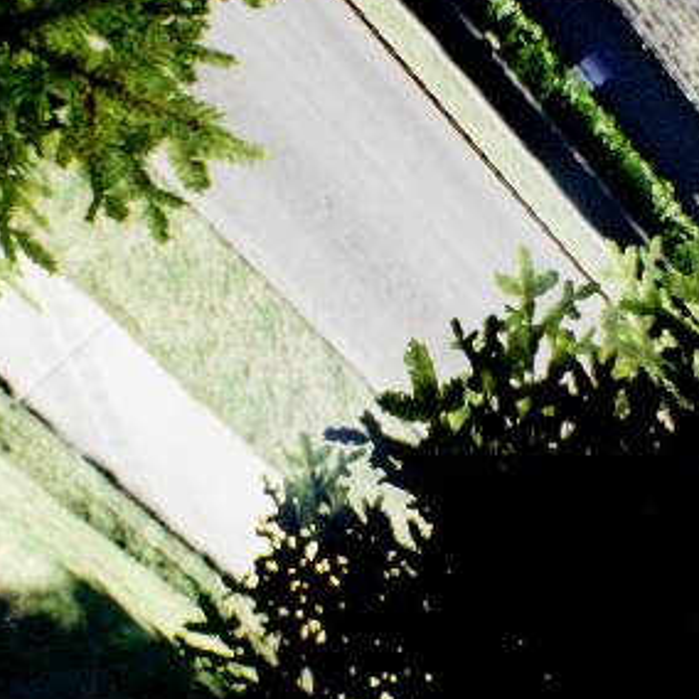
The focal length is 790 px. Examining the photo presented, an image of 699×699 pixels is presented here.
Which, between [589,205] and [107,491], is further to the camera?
[589,205]

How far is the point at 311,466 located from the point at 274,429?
378 centimetres

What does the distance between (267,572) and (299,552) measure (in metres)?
0.72

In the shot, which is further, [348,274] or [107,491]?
[348,274]

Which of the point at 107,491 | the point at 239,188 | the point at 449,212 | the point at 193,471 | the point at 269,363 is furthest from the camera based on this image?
the point at 449,212

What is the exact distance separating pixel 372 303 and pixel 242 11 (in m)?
5.18

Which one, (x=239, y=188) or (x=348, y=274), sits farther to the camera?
(x=348, y=274)

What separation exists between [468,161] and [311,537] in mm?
12963

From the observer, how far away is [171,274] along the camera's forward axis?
7.43m

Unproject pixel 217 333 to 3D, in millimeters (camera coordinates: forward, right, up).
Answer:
(7440, -1177, 153)

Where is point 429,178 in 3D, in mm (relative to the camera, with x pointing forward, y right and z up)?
(13390, 1408, 2947)

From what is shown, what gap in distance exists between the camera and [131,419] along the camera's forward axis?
6.27 metres

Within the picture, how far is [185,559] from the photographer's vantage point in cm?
591

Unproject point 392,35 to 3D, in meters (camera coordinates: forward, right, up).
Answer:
(15.87, 0.91, 6.42)

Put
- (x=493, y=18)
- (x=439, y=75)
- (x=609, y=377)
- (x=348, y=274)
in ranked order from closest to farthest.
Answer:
(x=609, y=377)
(x=348, y=274)
(x=439, y=75)
(x=493, y=18)

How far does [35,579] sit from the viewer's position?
13.6ft

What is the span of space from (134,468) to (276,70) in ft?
24.1

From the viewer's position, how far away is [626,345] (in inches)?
141

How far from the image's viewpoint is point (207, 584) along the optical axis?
5.93m

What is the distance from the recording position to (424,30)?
700 inches

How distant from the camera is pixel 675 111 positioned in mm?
20355

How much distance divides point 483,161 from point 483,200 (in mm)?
1703

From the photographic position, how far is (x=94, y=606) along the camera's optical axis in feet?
13.9
